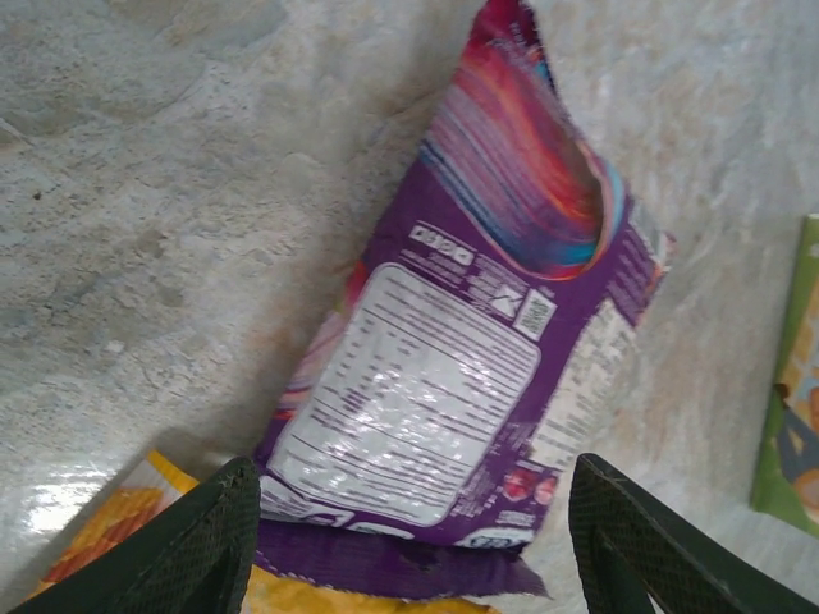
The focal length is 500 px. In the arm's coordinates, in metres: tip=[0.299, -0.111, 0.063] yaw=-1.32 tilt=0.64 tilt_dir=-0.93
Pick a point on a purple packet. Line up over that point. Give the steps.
Purple packet: pixel (461, 384)
Spot straight below the gripper: (333, 415)
Gap right in the image ≈ 0.034 m
Gap up in the image ≈ 0.003 m
Image right, in the arm's axes = (cos(yaw), sin(yaw)) = (cos(-1.32), sin(-1.32)) = (0.248, -0.969)
Image up, in the arm's axes = (-sin(yaw), cos(yaw)) = (0.969, 0.248)
Move = gap right × image right + gap up × image up = 0.034 × (0.248, -0.969) + 0.003 × (0.969, 0.248) = (0.011, -0.032) m
Target = tip + move = (0.299, -0.111) + (0.011, -0.032) = (0.310, -0.143) m
Distance to move = √(0.011² + (-0.032)²) = 0.034 m
Lined up before the move (within 0.02 m)? 0.034 ≥ 0.02, so no
